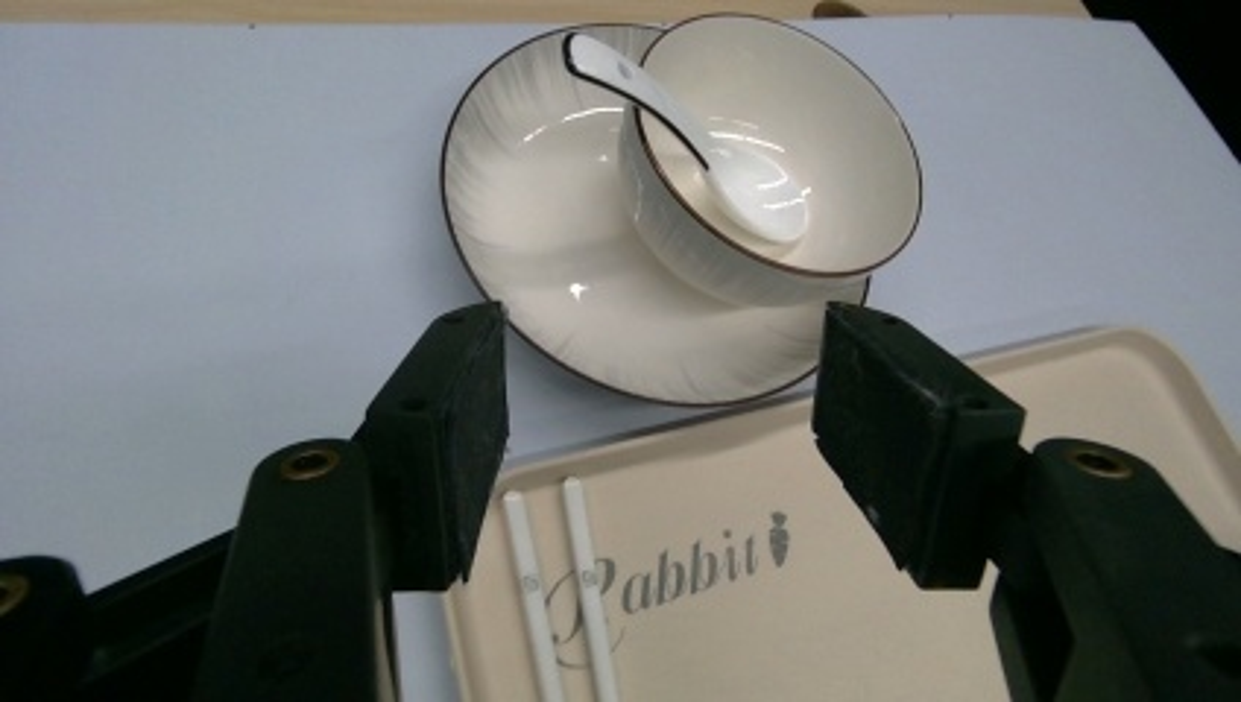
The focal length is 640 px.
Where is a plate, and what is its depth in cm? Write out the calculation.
Position in the image: (674, 346)
Edge pixels: (505, 53), (716, 404)
Apparent span = √((716 − 505)² + (404 − 53)²) = 410 px
Physical span ≈ 16.8 cm
Depth = focal length × physical span ÷ apparent span = 640 × 16.8 ÷ 410 = 26.2 cm
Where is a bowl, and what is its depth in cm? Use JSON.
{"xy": [777, 95], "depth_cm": 26.2}
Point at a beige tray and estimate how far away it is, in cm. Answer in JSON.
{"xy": [812, 627], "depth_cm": 23.4}
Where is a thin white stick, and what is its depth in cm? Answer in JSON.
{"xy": [575, 498], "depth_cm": 22.5}
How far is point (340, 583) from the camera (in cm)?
5.7
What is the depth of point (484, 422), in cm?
9.0
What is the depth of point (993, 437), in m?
0.08
